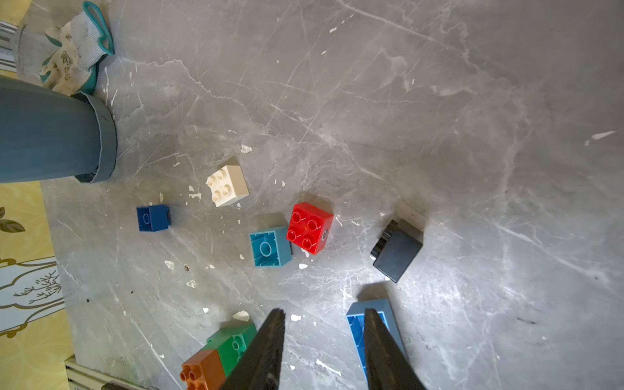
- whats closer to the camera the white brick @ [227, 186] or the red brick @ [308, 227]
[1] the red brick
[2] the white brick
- 1
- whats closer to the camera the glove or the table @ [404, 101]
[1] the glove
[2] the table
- 2
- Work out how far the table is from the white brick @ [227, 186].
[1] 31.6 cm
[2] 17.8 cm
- 2
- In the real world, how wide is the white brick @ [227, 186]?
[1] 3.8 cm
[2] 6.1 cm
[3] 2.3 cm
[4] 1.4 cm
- 1
